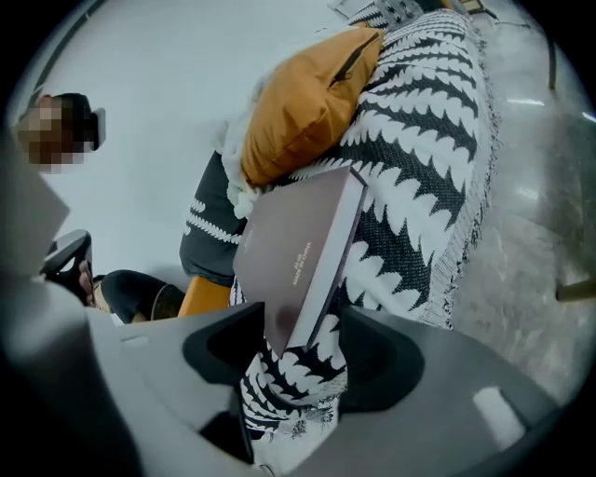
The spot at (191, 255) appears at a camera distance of 518 mm.
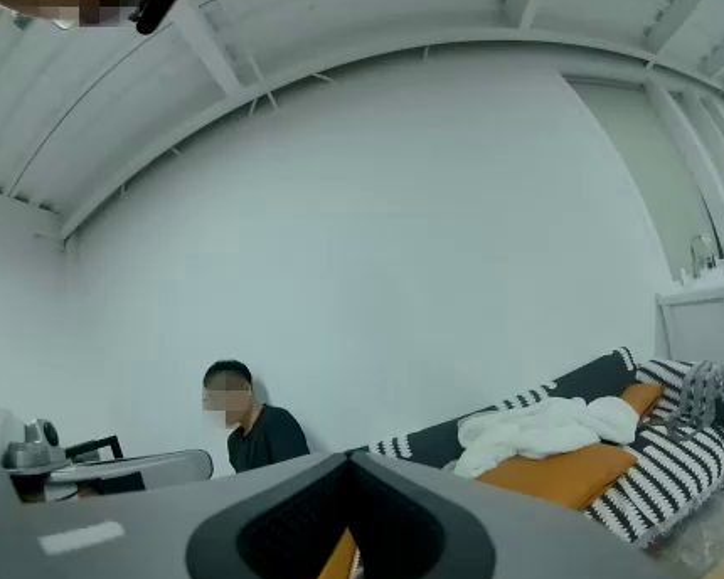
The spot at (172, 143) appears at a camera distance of 1315 mm.
